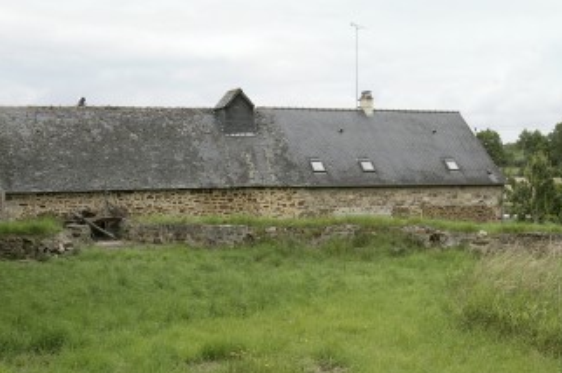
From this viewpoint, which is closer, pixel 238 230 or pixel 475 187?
pixel 238 230

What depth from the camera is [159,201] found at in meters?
25.6

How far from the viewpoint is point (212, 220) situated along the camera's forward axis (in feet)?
66.8

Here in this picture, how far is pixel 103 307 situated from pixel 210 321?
1819mm

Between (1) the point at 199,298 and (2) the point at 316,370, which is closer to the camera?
(2) the point at 316,370

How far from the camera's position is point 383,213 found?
2781 cm

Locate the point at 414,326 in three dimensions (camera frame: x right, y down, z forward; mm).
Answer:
(1890, 1987, 10074)

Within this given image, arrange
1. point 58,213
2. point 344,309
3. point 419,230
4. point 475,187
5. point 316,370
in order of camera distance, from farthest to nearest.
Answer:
point 475,187 > point 58,213 > point 419,230 > point 344,309 > point 316,370

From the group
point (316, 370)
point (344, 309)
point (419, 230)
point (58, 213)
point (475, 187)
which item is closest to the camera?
point (316, 370)

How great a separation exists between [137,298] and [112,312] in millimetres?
1100

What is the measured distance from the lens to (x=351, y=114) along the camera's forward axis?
31.7 meters

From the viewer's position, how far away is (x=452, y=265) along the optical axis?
15948 millimetres

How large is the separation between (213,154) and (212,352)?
61.4ft

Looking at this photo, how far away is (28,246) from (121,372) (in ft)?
34.4

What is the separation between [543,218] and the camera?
117 feet

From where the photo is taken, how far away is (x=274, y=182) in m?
26.8

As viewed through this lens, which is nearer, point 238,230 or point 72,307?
point 72,307

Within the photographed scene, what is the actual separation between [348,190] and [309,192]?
1.52m

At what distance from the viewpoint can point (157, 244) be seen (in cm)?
1962

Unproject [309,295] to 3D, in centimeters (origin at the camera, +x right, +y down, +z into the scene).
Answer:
(52, 193, 1274)

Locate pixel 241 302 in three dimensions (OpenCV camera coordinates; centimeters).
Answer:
(-64, 193, 1202)

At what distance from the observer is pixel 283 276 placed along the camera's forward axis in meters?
14.5

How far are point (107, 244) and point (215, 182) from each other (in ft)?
23.0
